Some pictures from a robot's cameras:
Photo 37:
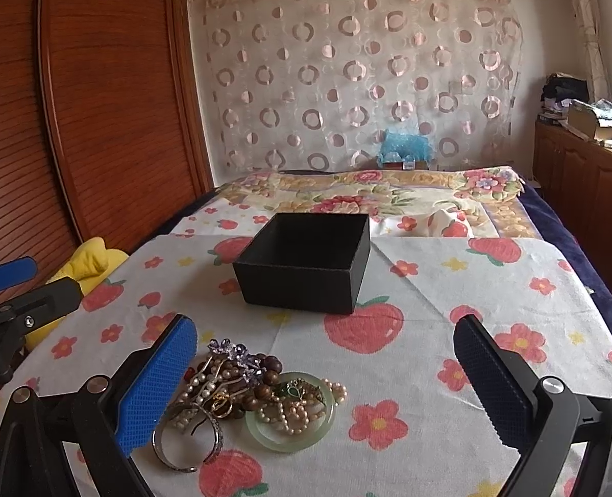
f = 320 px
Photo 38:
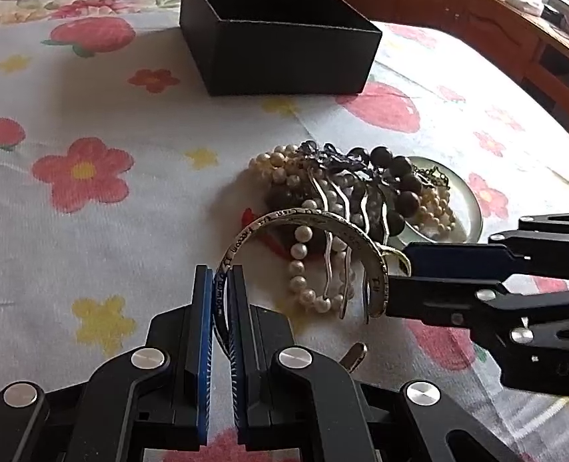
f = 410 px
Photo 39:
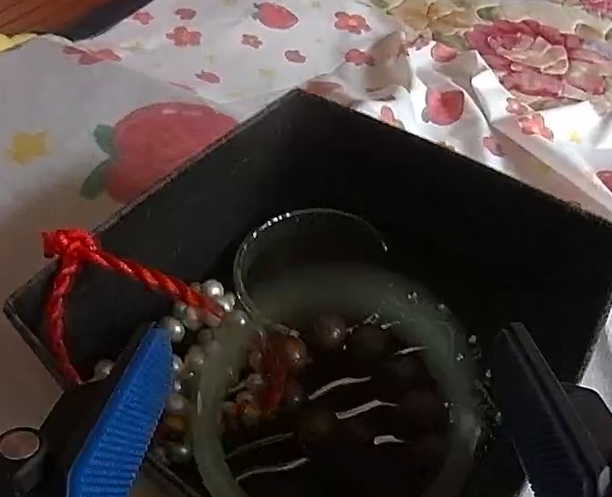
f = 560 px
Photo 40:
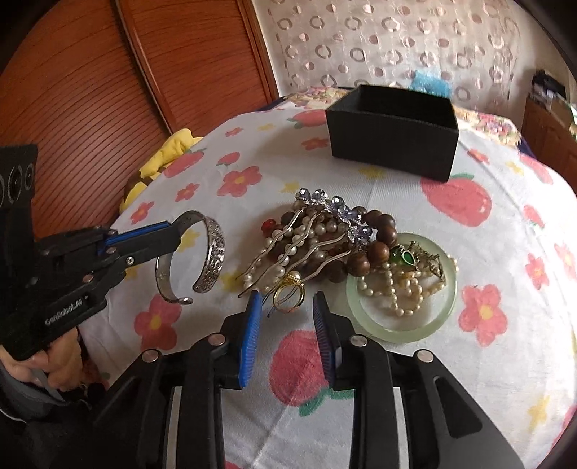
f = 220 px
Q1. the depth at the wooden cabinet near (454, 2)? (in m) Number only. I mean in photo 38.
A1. 1.31

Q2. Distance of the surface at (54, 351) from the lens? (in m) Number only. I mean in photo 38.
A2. 0.13

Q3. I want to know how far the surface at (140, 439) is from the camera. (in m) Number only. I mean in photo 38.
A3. 0.07

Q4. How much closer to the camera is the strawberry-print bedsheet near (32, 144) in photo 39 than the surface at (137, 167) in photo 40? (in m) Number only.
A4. 0.40

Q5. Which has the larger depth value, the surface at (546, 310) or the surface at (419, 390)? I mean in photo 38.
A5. surface at (546, 310)

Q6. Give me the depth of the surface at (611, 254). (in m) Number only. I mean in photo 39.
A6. 0.14

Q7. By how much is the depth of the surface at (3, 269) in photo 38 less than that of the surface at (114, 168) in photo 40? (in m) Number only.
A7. 0.44

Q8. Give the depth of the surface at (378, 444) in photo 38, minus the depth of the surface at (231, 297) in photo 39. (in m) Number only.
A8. -0.11

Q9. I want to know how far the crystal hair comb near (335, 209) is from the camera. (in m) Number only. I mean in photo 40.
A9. 0.14

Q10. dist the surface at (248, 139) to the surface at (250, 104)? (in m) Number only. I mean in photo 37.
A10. 0.27

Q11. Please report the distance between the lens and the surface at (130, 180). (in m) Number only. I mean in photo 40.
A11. 0.50

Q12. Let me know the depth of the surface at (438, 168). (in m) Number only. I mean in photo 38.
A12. 0.25

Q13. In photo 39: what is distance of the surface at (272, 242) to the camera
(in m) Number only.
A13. 0.21

